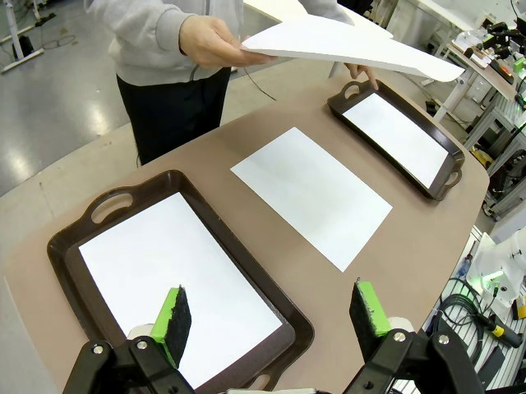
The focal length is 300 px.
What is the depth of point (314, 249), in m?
0.53
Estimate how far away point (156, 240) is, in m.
0.48
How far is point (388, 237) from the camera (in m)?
0.57
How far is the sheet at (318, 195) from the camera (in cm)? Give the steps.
True size ≈ 29.5 cm
Opposite edges: (264, 146), (367, 240)
Size in pixels = sqrt((367 - 264)^2 + (240 - 146)^2) = 139 px
Depth = focal length * true size / size in pixels = 300 * 29.5 / 139 = 63.7 cm
